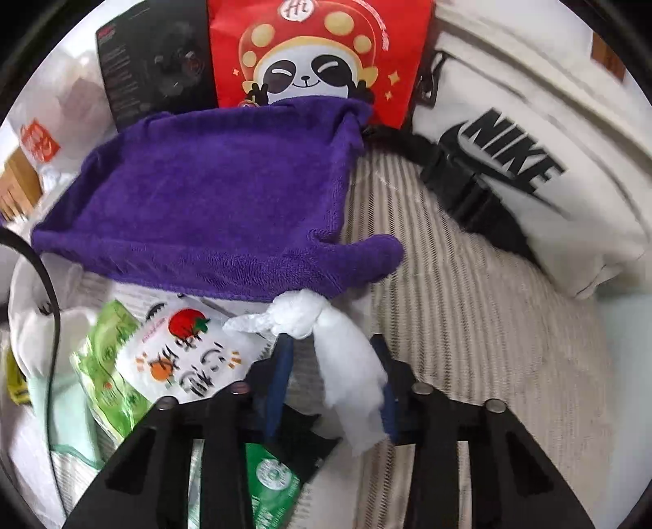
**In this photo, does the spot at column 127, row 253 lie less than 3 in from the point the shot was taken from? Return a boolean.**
False

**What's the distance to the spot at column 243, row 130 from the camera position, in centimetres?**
23.6 cm.

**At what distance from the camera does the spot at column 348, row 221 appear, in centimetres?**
18.5 cm.

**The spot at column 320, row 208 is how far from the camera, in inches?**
6.0 in.

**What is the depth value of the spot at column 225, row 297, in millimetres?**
139 mm.

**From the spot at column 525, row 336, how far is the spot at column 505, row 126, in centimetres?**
16.7 cm.

